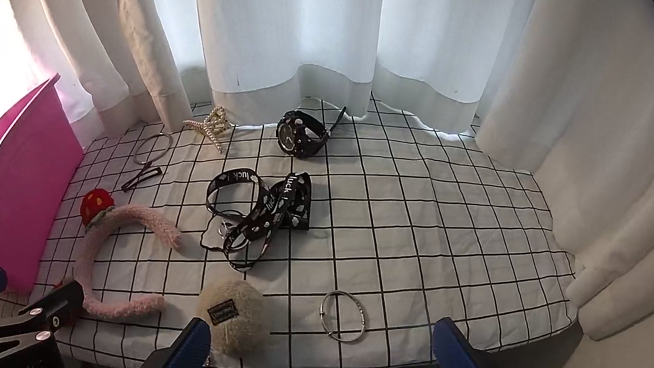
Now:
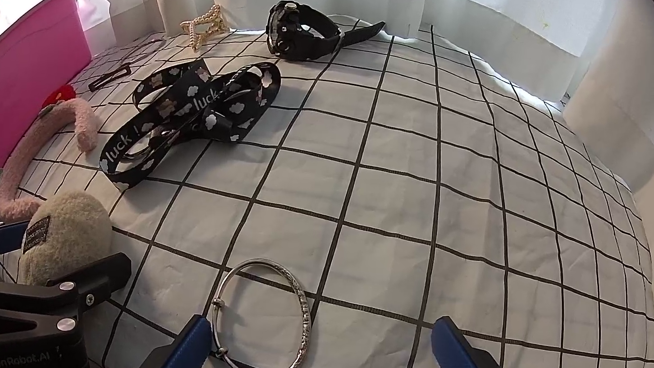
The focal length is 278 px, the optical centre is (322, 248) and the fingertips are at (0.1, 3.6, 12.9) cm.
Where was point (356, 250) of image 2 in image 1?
[389, 268]
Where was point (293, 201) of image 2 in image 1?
[353, 254]
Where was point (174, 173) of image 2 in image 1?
[278, 254]
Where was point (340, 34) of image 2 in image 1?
[327, 131]
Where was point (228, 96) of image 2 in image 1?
[292, 201]
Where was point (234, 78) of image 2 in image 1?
[289, 187]
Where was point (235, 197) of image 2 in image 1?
[324, 260]
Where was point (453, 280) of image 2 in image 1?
[430, 268]
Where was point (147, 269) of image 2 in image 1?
[295, 308]
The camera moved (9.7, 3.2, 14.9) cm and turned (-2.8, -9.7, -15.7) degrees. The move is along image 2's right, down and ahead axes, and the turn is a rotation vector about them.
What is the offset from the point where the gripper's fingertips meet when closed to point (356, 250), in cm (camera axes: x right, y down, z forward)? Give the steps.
Match in image 1: (389, 268)
Lens distortion: small
Without the rotation = (389, 268) rotated by (2.8, 9.7, 15.7) degrees = (434, 280)
Parallax in x = 434 − 356 = 78 px
Pixels from centre = 434 − 322 = 112 px
Depth = (focal length × move right − pixels from centre × move ahead) / parallax = (278 × 9.7 − 112 × 14.9) / 78 = (2696.6 − 1668.8) / 78 = 1027.8 / 78 = 13.2 cm
Right of the camera = (x − centre x) × depth / focal length = (356 − 322) × 13.2 / 278 = 1.6 cm
Down from the camera = (y − centre y) × depth / focal length = (250 − 248) × 13.2 / 278 = 0.1 cm
From the fingertips = (right, down, depth) − fingertips = (1.6, 0.1, 13.2) − (0.1, 3.6, 12.9) = (1.5, -3.5, 0.3) cm
If I closed now, would that point be between the fingertips? no
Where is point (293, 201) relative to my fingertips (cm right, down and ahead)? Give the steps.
Match in image 1: (353, 254)
Lens distortion: small
Without the rotation = (353, 254) rotated by (2.8, 9.7, 15.7) degrees = (400, 256)
Parallax in x = 400 − 293 = 107 px
Pixels from centre = 400 − 322 = 78 px
Depth = (focal length × move right − pixels from centre × move ahead) / parallax = (278 × 9.7 − 78 × 14.9) / 107 = (2696.6 − 1162.2) / 107 = 1534.4 / 107 = 14.3 cm
Right of the camera = (x − centre x) × depth / focal length = (293 − 322) × 14.3 / 278 = -1.5 cm
Down from the camera = (y − centre y) × depth / focal length = (201 − 248) × 14.3 / 278 = -2.4 cm
From the fingertips = (right, down, depth) − fingertips = (-1.5, -2.4, 14.3) − (0.1, 3.6, 12.9) = (-1.6, -6.0, 1.4) cm
If I closed now, would that point be between the fingertips? no
